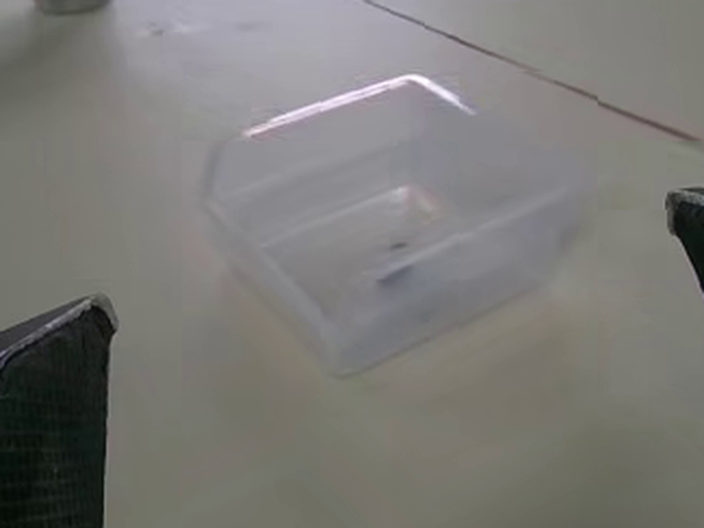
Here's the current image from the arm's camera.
What's the spatial distance between the surface at x=455, y=55 and the surface at x=436, y=191?
Answer:
143 mm
Say the depth of the surface at x=503, y=340.
Answer:
269 mm
how far between the surface at x=7, y=429 and the surface at x=527, y=42
Answer:
431 mm
which is deeper the surface at x=159, y=9 or the surface at x=7, y=429
Answer:
The surface at x=159, y=9
Depth of the surface at x=436, y=191 from the viewer?
Answer:
339 mm
Determine whether the surface at x=527, y=42 is located at a distance greater than 1000 mm from the camera. Answer yes or no.
Answer:
No
